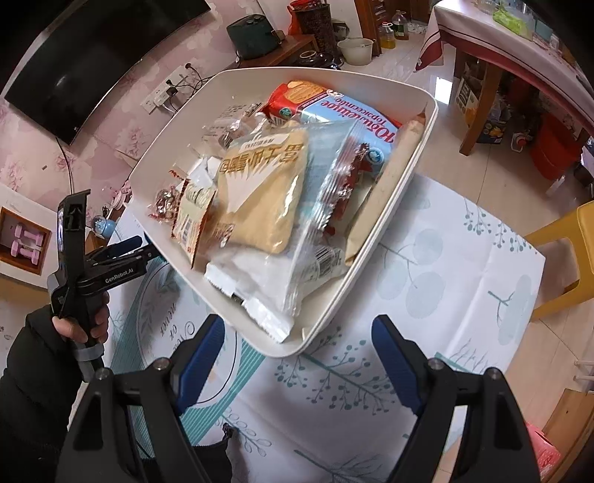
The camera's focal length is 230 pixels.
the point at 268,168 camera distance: 0.14 m
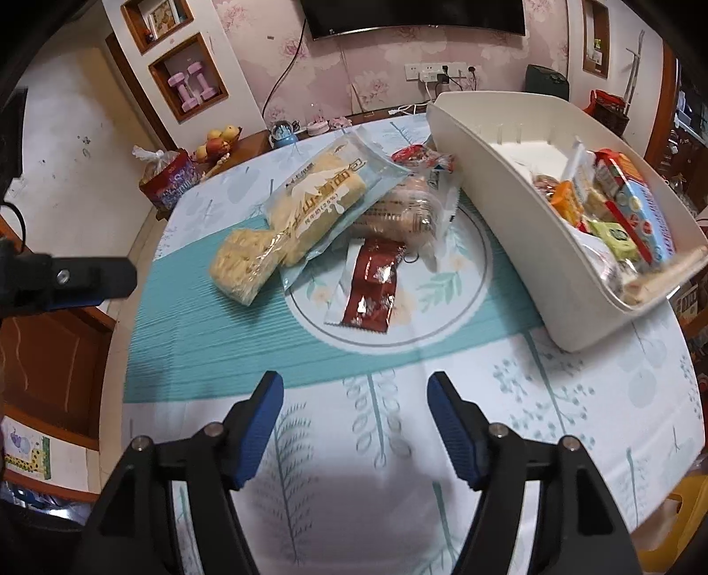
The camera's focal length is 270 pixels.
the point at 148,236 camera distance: 1.77 m
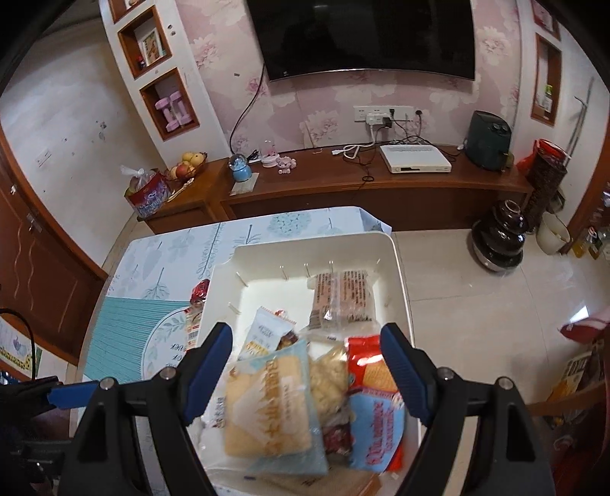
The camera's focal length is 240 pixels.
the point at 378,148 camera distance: 1.13 m
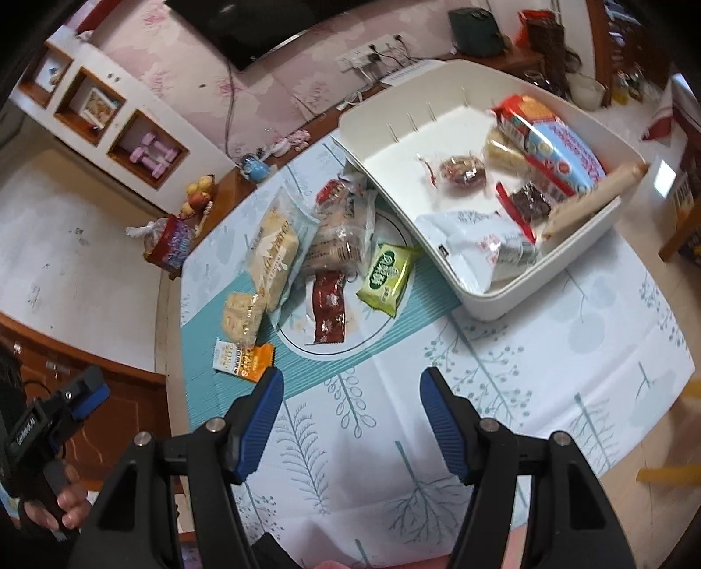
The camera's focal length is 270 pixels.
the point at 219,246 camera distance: 0.50 m
